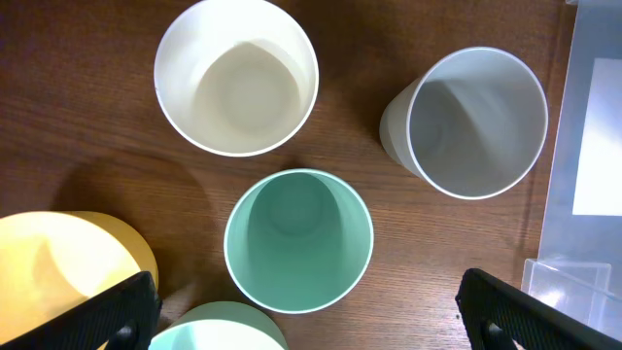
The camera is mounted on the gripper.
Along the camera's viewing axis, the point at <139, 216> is 0.239 m out.
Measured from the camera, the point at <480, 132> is 0.210 m away.
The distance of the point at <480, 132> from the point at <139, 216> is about 0.253 m.
